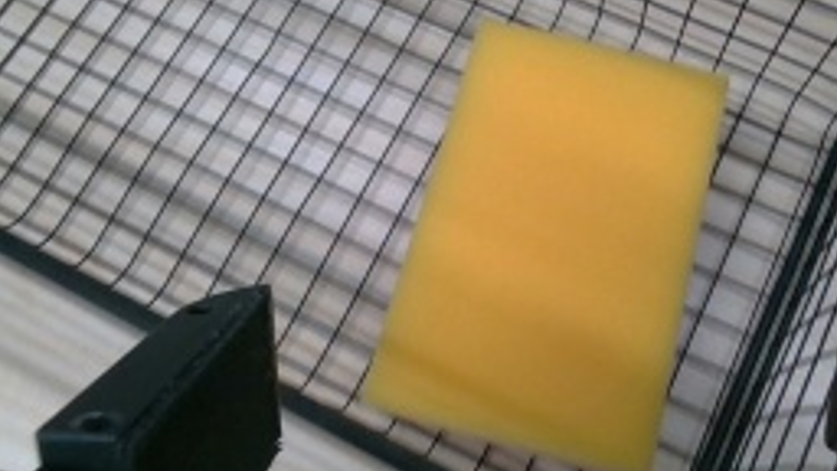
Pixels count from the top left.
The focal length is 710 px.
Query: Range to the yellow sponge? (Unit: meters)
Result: 0.164 m
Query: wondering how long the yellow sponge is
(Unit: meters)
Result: 0.104 m
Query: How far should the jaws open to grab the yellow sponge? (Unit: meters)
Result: 0.065 m
